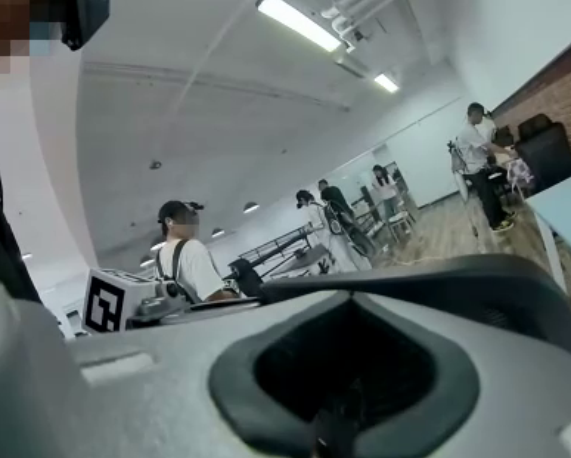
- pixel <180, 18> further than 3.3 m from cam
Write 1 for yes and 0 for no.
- 0
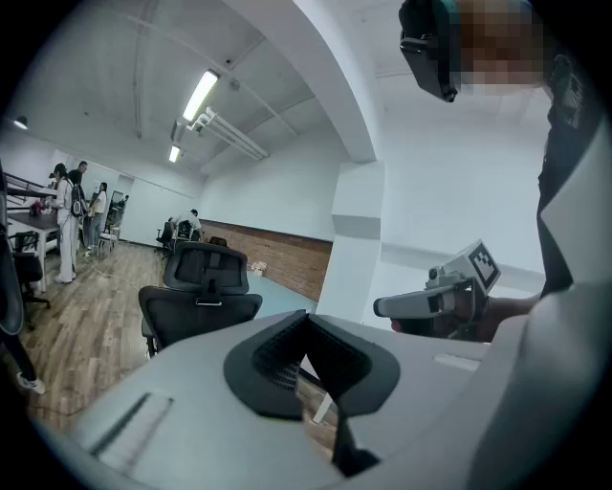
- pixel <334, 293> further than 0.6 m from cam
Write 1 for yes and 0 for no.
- 1
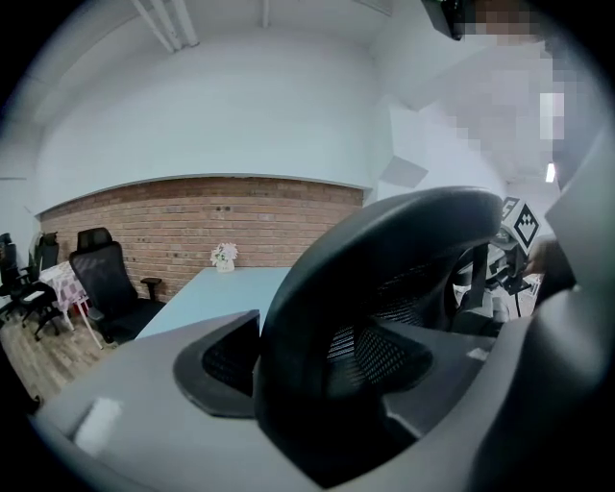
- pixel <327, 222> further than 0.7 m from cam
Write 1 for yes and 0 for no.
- 1
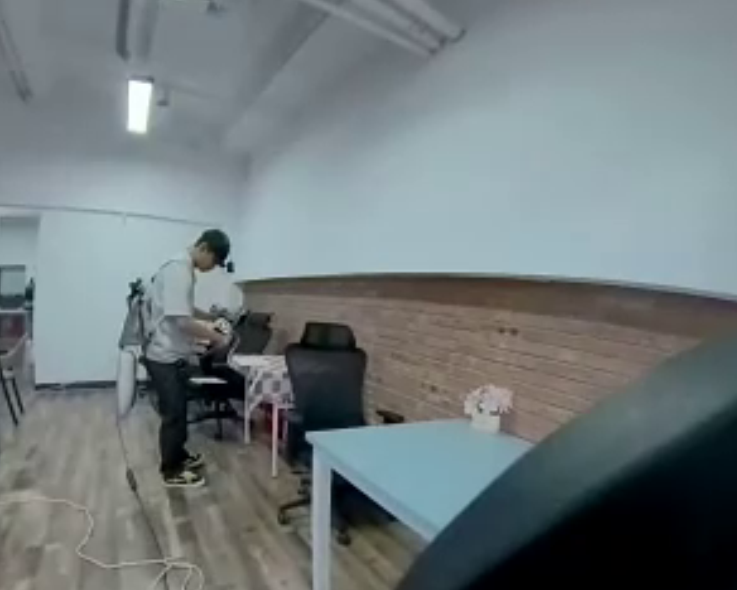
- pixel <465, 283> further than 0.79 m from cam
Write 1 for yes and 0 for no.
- 1
